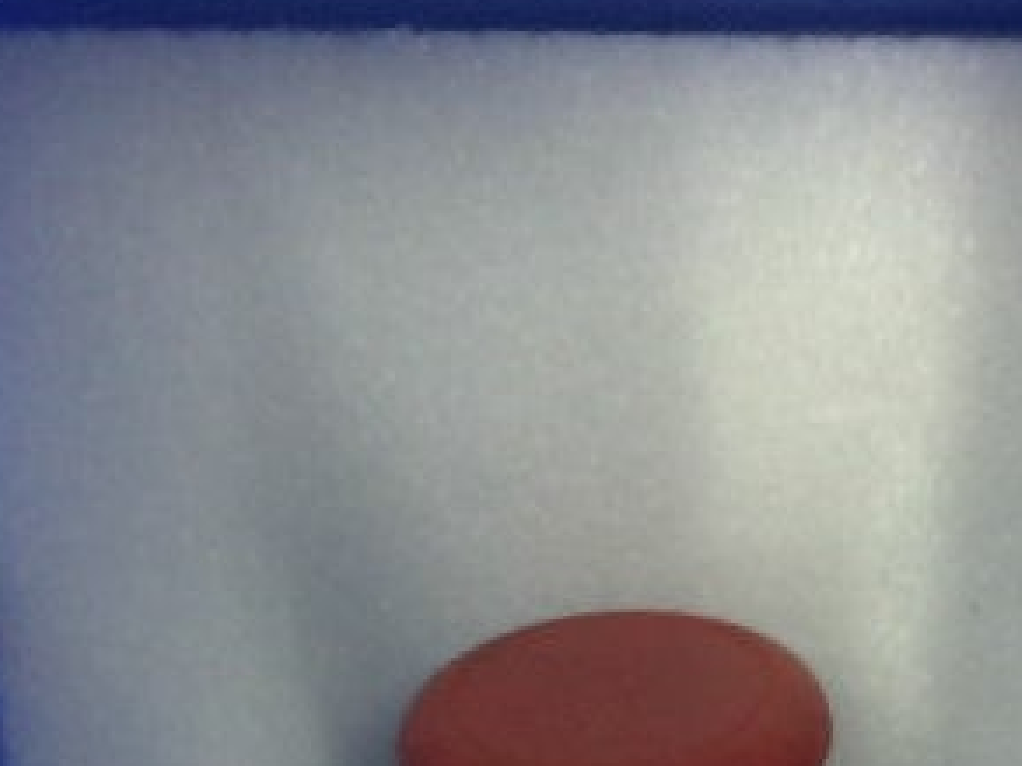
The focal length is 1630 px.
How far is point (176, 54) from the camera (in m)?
0.147
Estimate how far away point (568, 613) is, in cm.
16.5
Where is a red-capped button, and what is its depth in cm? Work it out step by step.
Pixel: (596, 746)
Edges: (400, 746), (827, 746)
Size in the image = 827 - 400 = 427 px
Real size ≈ 3.9 cm
Distance = focal length · real size / size in the image = 1630 · 3.9 / 427 = 14.9 cm
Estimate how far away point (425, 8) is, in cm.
14.4
